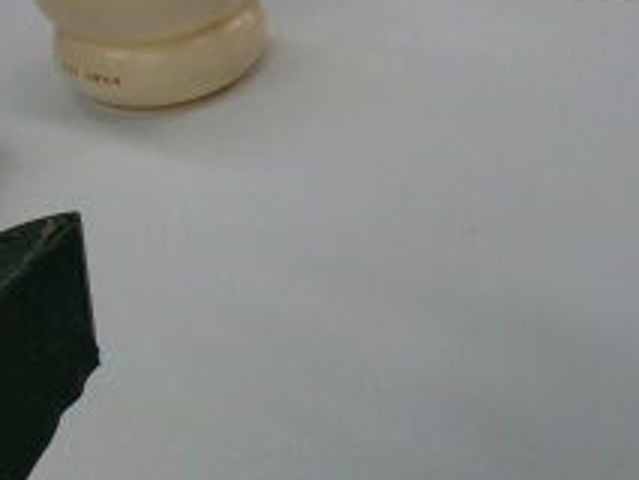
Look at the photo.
The distance from the camera to the point at [340, 139] is 0.271 m.
Straight-line distance, the point at [466, 316] to the point at [79, 295]: 0.136 m.
The camera sees the point at [556, 232] at a depth of 0.222 m.
A straight line from the point at [556, 232] to the point at [340, 139] would be 0.096 m long.
The depth at the point at [478, 10] is 0.353 m.
The point at [490, 337] has a depth from the camera of 0.193 m.
Judging by eye, the point at [79, 295] is 0.088 m from the camera.
The estimated distance from the point at [478, 10] to the point at [469, 361] is 0.236 m.
